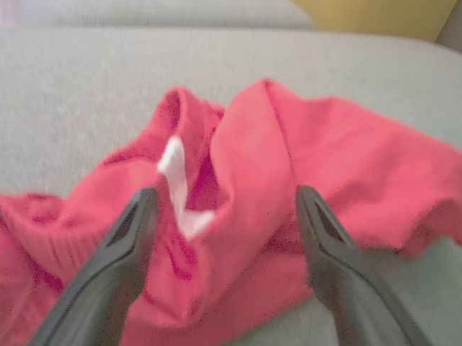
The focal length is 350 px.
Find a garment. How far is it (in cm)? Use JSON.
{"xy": [224, 160], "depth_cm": 14.4}
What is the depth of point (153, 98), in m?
0.268
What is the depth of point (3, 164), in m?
0.193
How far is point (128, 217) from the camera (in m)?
0.091
